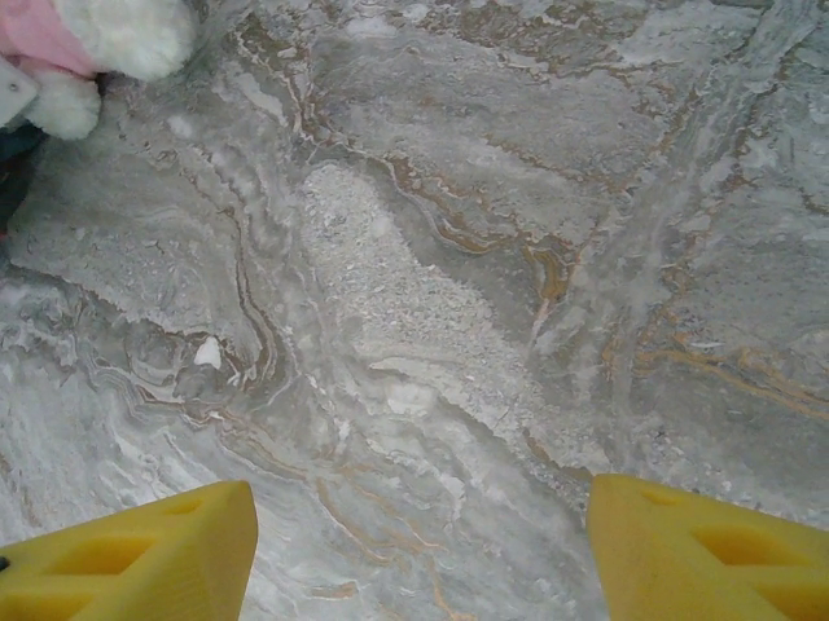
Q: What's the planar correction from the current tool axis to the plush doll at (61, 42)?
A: left: 262 millimeters, up: 94 millimeters
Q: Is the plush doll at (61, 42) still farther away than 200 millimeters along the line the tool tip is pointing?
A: yes
